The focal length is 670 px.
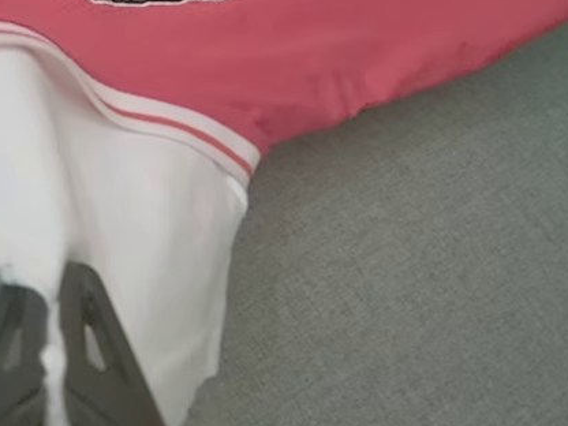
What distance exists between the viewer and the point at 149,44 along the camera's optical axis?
0.235 metres

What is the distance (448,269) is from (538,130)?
0.086 m

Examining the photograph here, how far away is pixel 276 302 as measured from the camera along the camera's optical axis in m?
0.226

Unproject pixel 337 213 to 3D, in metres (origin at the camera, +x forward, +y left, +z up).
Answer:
(0.252, -0.017, 0.000)

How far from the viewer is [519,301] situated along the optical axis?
0.891ft

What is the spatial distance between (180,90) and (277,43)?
5.4cm

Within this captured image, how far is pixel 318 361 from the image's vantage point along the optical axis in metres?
0.224

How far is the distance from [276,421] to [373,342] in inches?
1.77

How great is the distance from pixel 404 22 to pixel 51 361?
24.4cm

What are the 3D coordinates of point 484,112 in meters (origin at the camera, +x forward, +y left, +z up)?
(0.305, -0.075, 0.040)

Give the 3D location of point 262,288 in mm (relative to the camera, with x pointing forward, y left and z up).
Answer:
(225, 7, -24)

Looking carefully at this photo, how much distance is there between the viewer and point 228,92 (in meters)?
0.233

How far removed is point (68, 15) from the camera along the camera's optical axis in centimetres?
23.0

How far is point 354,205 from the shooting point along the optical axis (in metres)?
0.256

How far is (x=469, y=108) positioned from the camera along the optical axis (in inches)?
11.94

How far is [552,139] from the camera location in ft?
1.035

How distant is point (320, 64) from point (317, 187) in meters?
0.045
